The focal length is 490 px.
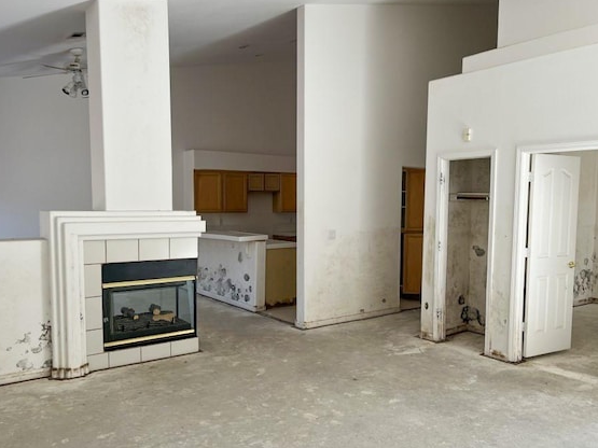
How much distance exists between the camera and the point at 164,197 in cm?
462

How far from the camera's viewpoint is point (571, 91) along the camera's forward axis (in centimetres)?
394

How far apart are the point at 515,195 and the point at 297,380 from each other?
2.51 m

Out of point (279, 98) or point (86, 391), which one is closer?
point (86, 391)

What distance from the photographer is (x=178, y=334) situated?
4687 mm

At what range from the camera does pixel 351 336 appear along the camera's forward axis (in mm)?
5330

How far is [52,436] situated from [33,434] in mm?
135

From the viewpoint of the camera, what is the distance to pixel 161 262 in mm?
4539

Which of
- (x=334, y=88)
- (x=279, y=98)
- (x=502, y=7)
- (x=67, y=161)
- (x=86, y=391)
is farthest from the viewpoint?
(x=279, y=98)

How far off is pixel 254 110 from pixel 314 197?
4.05 meters

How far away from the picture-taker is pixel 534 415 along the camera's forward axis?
3368mm

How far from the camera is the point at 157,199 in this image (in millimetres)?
4583

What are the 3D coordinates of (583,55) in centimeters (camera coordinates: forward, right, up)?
(386, 222, 132)

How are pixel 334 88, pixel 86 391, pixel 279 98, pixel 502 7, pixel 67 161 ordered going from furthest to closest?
pixel 279 98 → pixel 67 161 → pixel 334 88 → pixel 502 7 → pixel 86 391

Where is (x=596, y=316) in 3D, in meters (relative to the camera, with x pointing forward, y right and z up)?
(6.50, 3.95, -1.23)

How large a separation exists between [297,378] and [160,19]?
344cm

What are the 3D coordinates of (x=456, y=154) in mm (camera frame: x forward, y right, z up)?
(4893, 1562, 689)

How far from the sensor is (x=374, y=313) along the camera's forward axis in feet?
20.4

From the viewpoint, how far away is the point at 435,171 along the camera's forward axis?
5097mm

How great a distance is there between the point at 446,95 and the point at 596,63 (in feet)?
4.69

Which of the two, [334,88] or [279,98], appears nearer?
[334,88]

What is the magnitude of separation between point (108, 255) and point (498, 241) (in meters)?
3.52

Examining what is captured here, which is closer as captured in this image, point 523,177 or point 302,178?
point 523,177
